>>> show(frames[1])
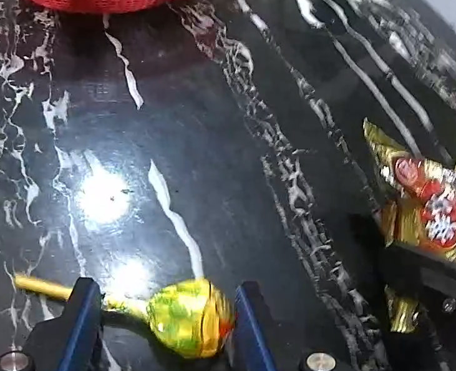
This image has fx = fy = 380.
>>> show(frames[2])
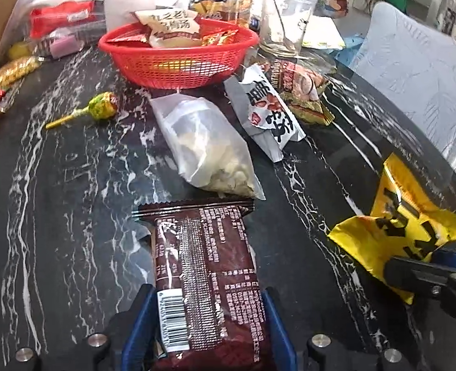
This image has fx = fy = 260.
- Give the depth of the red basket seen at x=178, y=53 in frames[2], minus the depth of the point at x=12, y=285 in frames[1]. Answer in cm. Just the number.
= 7.3
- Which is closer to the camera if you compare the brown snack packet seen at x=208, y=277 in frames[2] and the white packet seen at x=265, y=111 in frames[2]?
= brown snack packet
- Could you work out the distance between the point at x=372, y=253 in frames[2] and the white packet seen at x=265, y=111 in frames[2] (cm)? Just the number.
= 12.5
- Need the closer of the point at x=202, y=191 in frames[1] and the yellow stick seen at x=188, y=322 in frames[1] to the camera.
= yellow stick seen at x=188, y=322 in frames[1]
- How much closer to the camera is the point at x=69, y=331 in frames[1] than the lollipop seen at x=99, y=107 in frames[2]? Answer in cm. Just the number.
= 11.3
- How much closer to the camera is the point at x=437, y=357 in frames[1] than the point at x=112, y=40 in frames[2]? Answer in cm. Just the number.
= 7.2
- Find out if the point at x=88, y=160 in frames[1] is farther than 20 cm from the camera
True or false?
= False.
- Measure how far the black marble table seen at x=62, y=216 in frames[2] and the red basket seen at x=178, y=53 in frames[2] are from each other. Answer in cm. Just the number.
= 16.0
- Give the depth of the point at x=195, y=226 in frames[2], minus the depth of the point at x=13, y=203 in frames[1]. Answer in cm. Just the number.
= -2.2
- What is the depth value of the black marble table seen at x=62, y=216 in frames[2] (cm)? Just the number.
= 14.1
